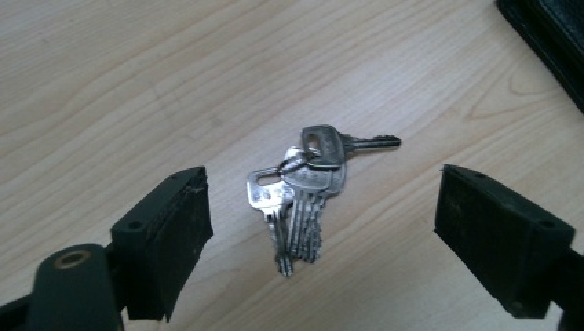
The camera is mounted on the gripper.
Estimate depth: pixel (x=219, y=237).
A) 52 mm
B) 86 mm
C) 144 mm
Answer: C) 144 mm
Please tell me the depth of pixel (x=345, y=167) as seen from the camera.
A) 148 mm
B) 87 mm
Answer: A) 148 mm
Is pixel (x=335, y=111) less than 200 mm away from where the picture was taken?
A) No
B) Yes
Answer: B) Yes
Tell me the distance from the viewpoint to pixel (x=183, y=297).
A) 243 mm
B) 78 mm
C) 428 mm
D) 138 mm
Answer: D) 138 mm
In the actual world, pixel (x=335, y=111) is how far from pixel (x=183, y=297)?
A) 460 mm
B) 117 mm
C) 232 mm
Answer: B) 117 mm
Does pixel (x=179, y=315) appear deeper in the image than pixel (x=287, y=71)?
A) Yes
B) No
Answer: B) No
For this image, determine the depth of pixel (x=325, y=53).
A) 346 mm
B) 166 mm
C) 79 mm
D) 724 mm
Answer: B) 166 mm
